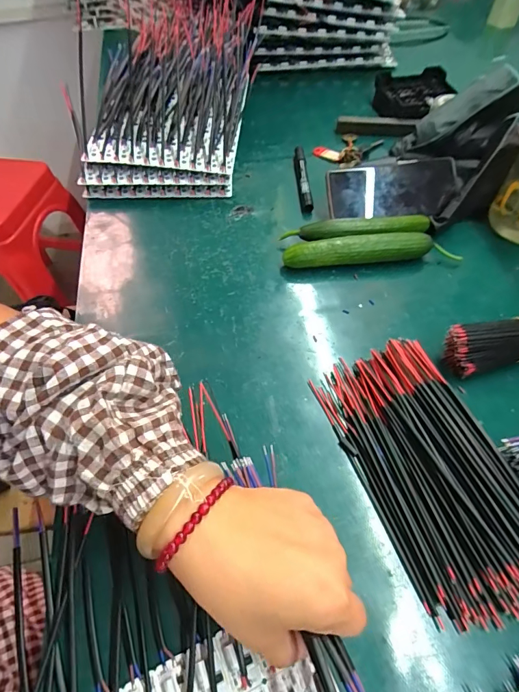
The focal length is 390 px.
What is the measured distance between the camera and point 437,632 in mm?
261

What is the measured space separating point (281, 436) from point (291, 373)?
0.065 metres

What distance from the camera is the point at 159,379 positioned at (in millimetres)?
275

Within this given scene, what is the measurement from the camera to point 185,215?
509 millimetres

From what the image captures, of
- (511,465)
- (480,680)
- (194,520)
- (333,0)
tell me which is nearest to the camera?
(194,520)

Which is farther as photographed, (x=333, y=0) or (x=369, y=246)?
(x=333, y=0)

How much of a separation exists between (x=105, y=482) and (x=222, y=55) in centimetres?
60.4

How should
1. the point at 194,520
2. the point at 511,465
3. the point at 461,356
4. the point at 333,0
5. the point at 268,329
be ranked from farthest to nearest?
the point at 333,0 > the point at 268,329 > the point at 461,356 > the point at 511,465 > the point at 194,520

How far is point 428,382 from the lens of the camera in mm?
339

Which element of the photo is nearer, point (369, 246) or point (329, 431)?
point (329, 431)

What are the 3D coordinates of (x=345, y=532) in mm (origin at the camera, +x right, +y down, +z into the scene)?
(65, 140, 295)

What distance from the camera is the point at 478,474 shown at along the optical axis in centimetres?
30.2

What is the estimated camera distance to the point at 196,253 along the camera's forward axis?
467mm

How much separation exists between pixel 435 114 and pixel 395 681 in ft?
1.896

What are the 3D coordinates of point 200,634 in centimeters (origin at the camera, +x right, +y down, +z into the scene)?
(-3.9, 18.8, 25.5)

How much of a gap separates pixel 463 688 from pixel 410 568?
0.068m

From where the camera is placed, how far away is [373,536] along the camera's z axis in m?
0.293

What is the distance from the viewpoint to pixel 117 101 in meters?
0.548

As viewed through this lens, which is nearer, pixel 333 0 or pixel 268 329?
pixel 268 329

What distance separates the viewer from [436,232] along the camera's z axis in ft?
1.587

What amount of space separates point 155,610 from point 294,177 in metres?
0.524

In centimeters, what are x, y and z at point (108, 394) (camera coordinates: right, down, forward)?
(-8.9, 2.9, 23.1)

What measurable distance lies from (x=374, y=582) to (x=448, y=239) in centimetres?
39.8
